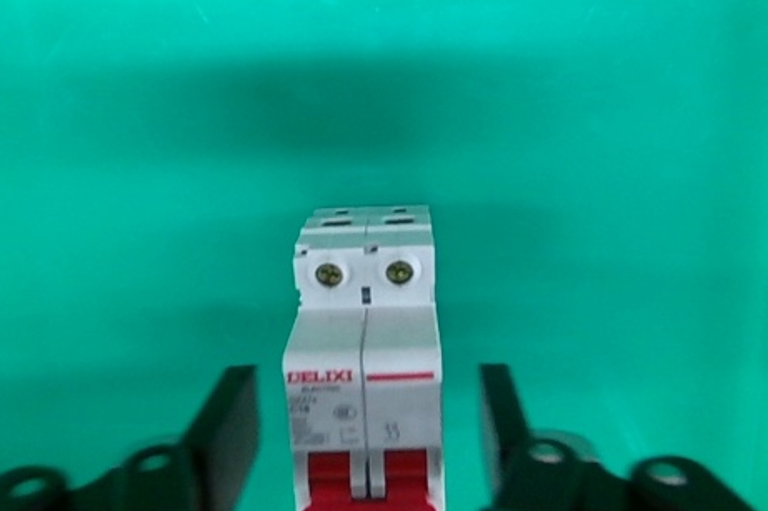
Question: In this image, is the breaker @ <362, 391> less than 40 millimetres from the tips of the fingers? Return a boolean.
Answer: True

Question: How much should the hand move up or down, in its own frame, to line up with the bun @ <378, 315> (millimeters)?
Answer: Not visible.

